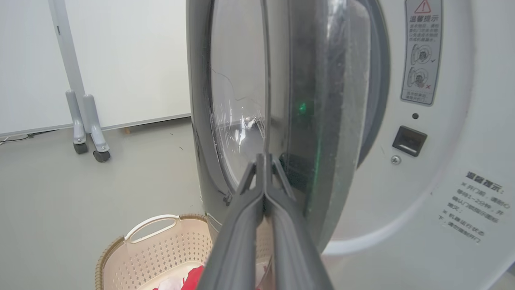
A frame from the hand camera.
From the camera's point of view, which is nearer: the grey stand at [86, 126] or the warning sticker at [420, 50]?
the warning sticker

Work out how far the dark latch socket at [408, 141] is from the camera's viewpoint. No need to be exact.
Somewhere near 15 cm.

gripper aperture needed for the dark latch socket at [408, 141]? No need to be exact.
Close to 2 cm.

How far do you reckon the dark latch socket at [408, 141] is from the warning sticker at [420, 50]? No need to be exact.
It's about 6 cm.

